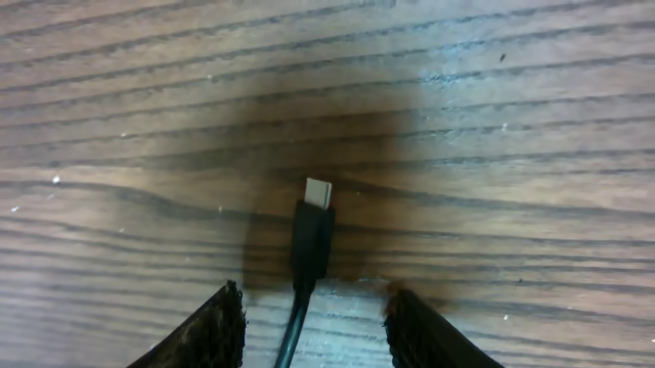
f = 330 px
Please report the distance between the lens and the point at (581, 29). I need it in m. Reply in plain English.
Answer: Estimated at 0.084 meters.
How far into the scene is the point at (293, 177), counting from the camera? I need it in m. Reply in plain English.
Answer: Its depth is about 0.099 meters.
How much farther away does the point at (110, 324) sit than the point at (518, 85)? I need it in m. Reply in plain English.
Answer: 0.028 meters.
